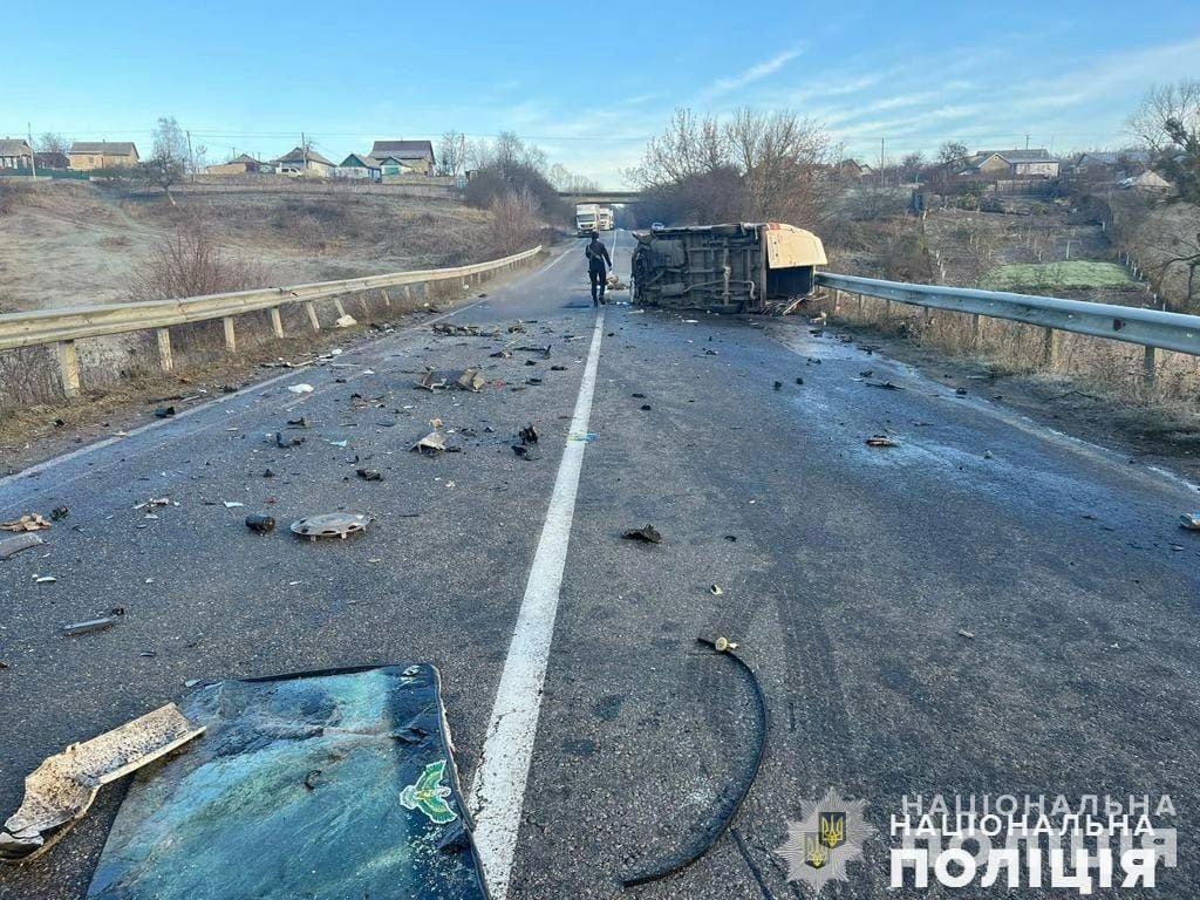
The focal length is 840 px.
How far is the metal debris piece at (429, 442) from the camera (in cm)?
683.6
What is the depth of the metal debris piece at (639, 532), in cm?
470.3
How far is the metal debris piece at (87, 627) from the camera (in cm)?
362.5
